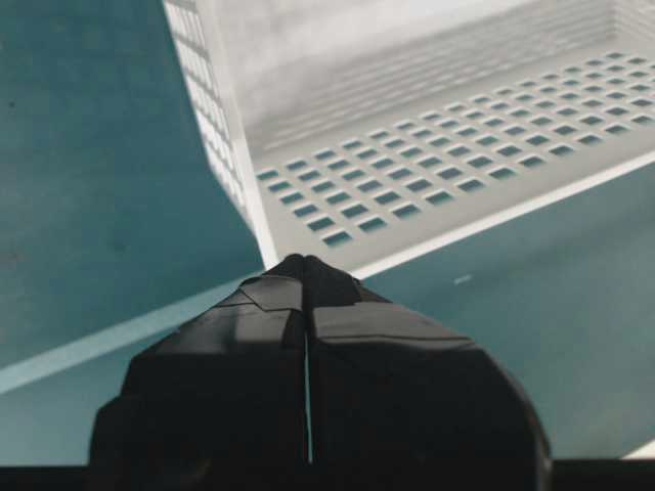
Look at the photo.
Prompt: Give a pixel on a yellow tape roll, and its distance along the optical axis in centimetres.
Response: not in frame

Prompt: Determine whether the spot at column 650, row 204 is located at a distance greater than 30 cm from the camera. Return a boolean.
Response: true

